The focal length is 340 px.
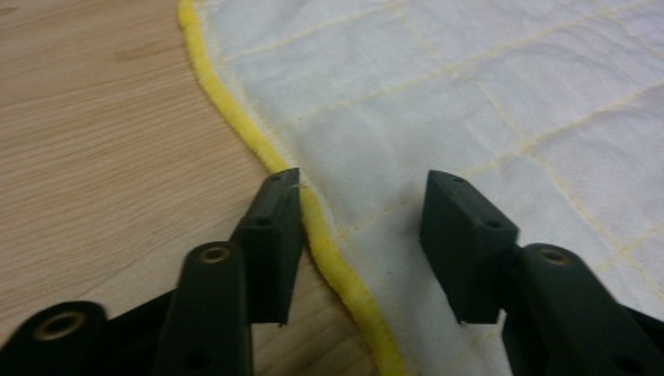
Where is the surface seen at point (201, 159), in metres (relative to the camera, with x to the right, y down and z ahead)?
(-0.047, -0.011, 0.123)

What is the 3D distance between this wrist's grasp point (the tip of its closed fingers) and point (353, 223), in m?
0.005

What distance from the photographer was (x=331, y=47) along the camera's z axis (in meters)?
0.152

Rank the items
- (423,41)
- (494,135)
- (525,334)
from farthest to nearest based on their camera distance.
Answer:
(423,41) > (494,135) > (525,334)

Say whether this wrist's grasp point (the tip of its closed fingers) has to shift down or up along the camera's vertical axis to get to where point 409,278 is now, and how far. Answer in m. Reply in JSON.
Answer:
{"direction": "down", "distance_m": 0.020}

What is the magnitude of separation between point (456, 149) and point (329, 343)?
8.2 cm

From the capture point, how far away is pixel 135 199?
0.114 meters

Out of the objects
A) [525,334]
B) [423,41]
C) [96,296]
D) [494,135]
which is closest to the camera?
[525,334]

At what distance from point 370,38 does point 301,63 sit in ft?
0.116

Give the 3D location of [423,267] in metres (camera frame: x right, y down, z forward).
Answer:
(0.029, 0.025, 0.106)

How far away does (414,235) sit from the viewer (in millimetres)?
111

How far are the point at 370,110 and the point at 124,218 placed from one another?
9.6 cm

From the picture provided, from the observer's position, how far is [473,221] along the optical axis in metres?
0.072

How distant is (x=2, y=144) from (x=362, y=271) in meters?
0.137

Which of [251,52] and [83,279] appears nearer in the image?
[83,279]

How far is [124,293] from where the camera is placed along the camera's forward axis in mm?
100

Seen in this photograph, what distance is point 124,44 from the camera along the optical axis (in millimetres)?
150

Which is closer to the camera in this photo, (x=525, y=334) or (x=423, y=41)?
(x=525, y=334)

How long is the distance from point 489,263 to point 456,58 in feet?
0.365

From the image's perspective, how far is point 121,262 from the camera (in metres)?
0.104

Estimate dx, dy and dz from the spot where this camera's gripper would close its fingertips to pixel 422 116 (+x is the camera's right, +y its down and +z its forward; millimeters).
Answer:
(26, -36, 21)

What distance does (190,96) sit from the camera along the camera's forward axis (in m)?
0.136

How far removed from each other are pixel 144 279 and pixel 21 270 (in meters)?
0.038

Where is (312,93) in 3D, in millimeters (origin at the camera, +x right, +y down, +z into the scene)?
(-8, -39, 139)

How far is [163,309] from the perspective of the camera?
6.4 cm

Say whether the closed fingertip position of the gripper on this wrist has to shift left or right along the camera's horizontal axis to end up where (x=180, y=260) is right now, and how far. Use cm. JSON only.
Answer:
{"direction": "left", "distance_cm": 5.6}

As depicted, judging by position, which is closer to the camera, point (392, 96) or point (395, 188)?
point (395, 188)
